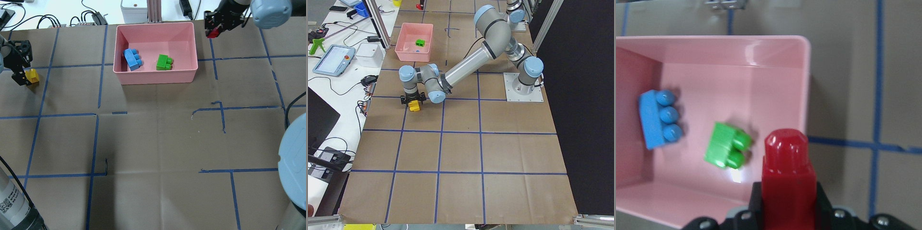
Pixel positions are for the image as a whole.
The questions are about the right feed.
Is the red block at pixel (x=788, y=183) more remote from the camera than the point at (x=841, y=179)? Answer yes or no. No.
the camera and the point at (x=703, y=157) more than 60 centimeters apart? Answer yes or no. No.
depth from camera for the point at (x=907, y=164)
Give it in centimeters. It's about 30.1 centimeters away.
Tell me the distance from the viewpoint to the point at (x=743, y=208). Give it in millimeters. Somewhere near 122 millimeters.
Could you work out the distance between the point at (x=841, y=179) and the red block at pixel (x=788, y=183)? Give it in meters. About 0.225 meters apart.
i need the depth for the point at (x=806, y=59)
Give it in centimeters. It's about 23.9 centimeters away.
